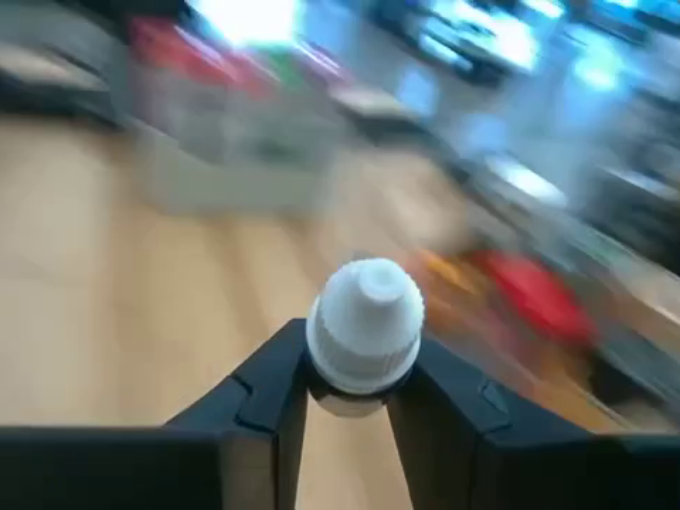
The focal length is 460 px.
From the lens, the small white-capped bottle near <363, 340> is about 76 millimeters away.
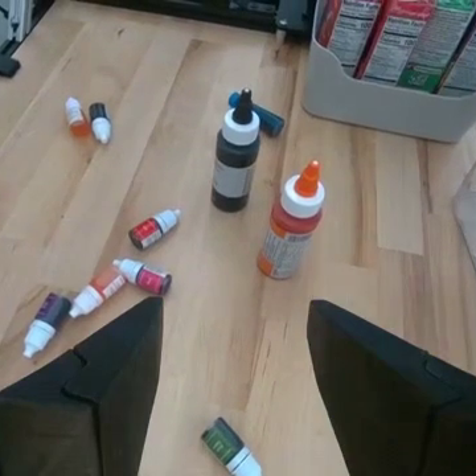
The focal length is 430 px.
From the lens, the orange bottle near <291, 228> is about 298 millimeters away.
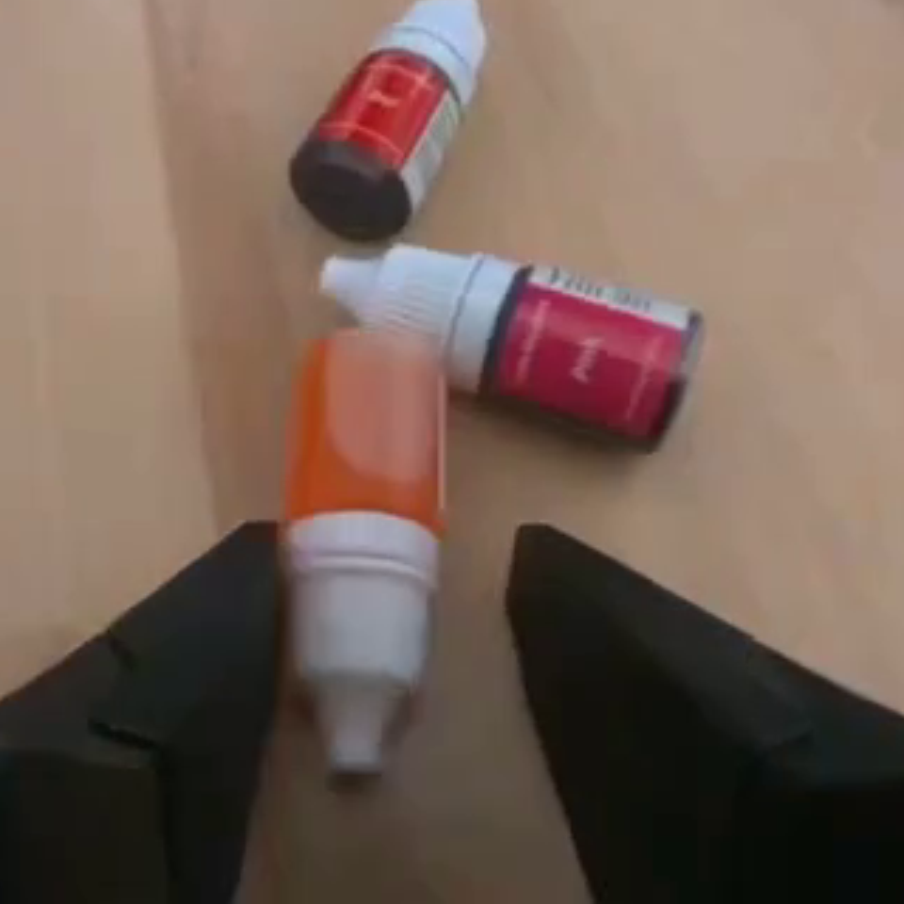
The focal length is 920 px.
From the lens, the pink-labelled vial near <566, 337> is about 106 millimeters away.
